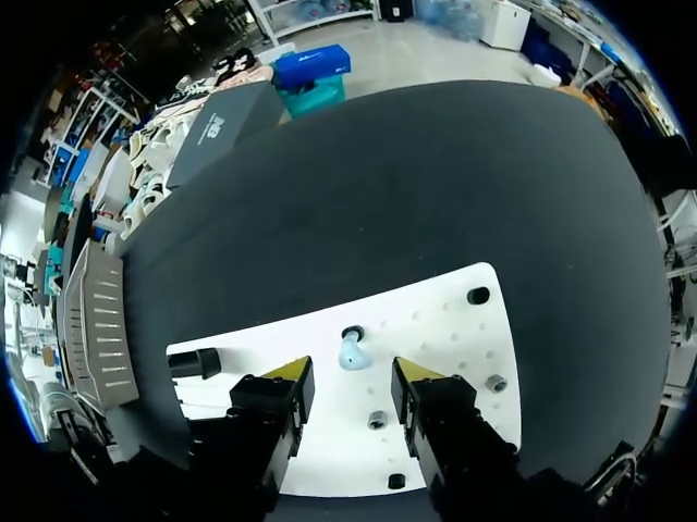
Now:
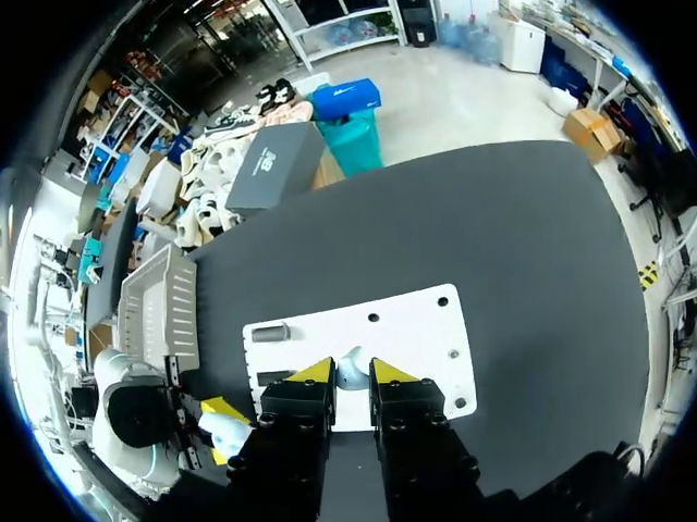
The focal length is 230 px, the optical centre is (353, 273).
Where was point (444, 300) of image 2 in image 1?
[483, 293]
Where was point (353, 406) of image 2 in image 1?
[337, 470]
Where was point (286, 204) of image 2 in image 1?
[219, 162]
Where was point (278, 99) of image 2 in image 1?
[236, 67]
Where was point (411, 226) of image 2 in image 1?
[412, 172]
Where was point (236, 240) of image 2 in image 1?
[159, 222]
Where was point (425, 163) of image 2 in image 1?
[423, 92]
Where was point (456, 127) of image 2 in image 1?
hidden
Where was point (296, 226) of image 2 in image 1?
[228, 189]
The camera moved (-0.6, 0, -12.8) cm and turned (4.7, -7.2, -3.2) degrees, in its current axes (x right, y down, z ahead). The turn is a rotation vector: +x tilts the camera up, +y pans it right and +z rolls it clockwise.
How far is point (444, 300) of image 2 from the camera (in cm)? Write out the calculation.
In image 1: (483, 293)
Lens distortion: too large to triangulate
Depth by eye ~ 24.3 cm
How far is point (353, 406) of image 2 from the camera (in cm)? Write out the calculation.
In image 1: (337, 470)
Lens distortion: too large to triangulate
Depth by eye ~ 24.2 cm
